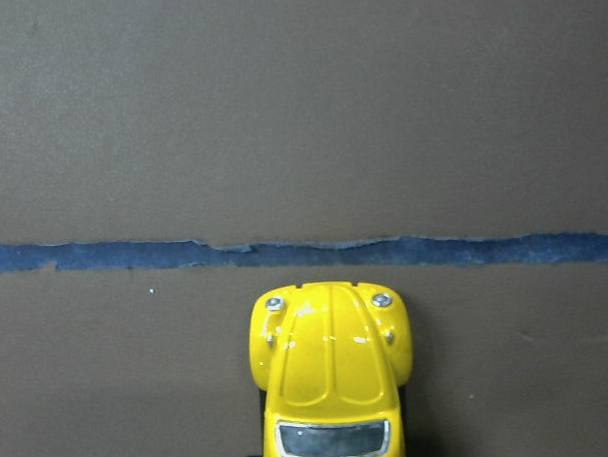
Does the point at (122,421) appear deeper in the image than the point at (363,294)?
Yes.

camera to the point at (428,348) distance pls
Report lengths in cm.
14.9 centimeters.

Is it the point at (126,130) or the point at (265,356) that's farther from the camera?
The point at (126,130).

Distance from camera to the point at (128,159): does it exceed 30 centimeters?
No.

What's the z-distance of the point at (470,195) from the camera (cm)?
14.7 centimeters.

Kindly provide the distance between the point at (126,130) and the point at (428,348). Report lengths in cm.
12.3 centimeters.

